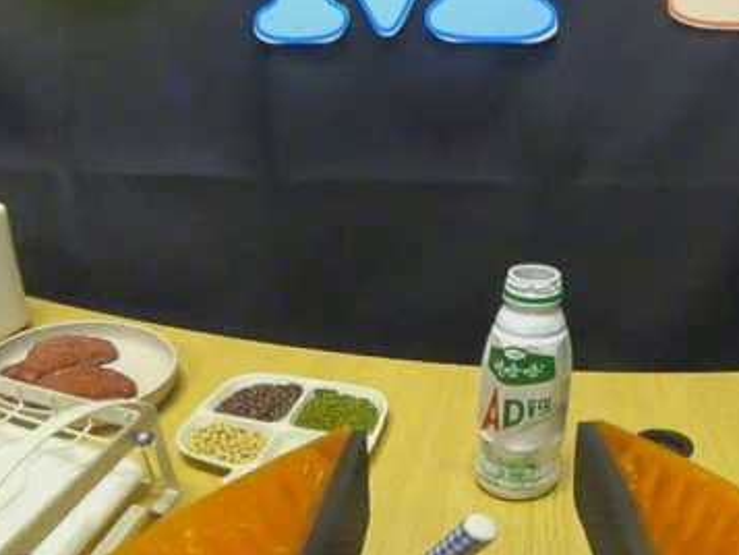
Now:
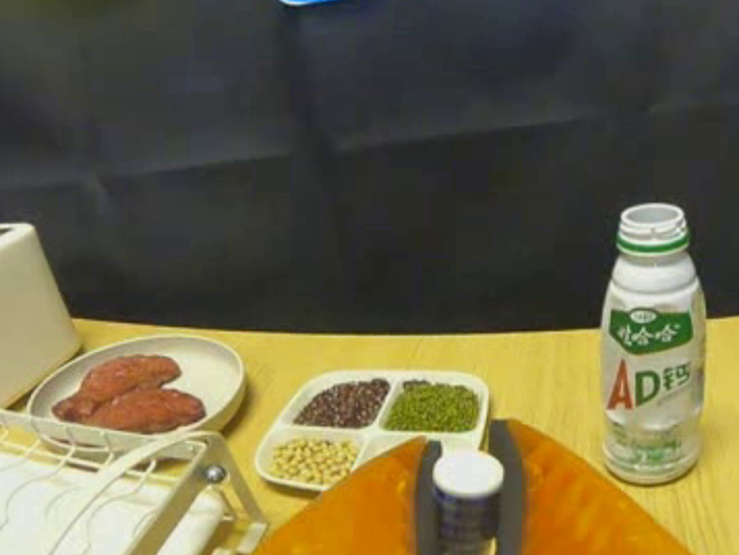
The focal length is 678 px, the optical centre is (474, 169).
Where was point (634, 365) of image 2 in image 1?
[504, 394]
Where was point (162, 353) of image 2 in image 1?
[104, 336]
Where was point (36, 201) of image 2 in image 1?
[5, 184]
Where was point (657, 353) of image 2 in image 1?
[523, 386]
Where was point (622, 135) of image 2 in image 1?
[544, 201]
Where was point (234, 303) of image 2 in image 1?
[174, 303]
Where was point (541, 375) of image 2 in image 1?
[437, 399]
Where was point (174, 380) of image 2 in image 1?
[112, 361]
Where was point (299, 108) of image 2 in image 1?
[258, 137]
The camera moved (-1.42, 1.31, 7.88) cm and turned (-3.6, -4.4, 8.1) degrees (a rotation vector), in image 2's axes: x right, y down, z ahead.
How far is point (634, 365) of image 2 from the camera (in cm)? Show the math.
In image 1: (504, 394)
Lens distortion: too large to triangulate
Depth ~ 33.9 cm
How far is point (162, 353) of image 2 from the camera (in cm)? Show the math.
In image 1: (104, 336)
Lens distortion: too large to triangulate
Depth ~ 57.9 cm
